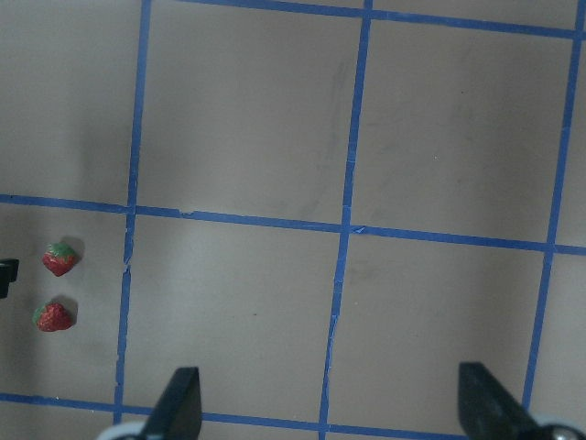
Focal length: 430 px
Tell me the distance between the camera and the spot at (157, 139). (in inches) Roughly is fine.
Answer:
19
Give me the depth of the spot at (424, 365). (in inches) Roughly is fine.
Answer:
20
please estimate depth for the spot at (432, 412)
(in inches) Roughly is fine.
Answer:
20
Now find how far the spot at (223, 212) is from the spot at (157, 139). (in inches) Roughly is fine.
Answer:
4
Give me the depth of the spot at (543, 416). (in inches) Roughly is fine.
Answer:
20
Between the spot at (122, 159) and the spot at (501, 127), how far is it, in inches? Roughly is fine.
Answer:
17
